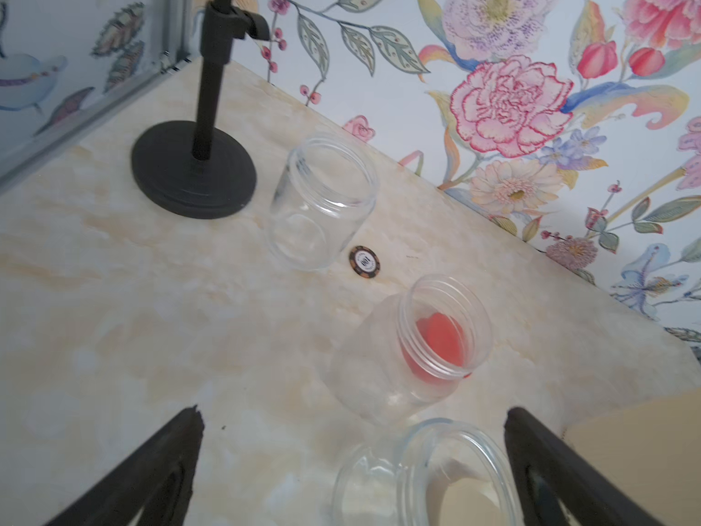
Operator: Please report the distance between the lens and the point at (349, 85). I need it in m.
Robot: 0.436 m
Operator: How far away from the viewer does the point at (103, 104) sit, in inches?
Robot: 14.3 in
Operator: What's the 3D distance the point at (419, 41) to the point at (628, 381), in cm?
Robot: 57.7 cm
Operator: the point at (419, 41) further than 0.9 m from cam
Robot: no
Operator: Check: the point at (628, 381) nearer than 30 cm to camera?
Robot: no
